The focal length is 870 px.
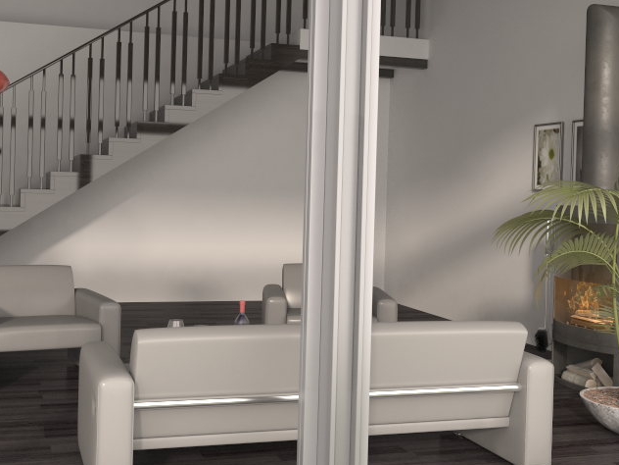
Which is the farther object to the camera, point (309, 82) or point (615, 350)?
point (615, 350)

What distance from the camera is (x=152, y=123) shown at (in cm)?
863

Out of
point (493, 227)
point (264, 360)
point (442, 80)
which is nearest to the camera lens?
point (264, 360)

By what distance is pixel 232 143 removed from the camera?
9.94 meters

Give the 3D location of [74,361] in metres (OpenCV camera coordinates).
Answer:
(-1.65, 0.91, 6.09)

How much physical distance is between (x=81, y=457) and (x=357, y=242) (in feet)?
5.71

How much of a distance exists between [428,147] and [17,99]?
14.7 ft

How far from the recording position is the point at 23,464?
3.98 m

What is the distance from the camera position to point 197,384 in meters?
3.60

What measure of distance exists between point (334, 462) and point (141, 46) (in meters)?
7.21

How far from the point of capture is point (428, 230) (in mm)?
9568

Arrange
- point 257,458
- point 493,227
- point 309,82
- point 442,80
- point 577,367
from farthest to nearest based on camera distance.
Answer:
point 442,80, point 493,227, point 577,367, point 257,458, point 309,82

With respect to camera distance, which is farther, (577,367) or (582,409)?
(577,367)

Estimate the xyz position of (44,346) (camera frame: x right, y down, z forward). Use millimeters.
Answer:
(-1634, 703, 5328)

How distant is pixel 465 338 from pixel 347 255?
3.30ft

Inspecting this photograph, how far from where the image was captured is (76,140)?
369 inches

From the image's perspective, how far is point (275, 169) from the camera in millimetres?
10129

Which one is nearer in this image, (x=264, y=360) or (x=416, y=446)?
(x=264, y=360)

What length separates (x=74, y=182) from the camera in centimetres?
842

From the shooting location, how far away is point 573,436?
189 inches

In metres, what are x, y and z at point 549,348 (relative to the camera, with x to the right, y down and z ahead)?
(2.03, 0.98, 7.46)

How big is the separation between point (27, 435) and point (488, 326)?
7.81 ft

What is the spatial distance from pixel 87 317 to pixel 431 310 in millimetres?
4643
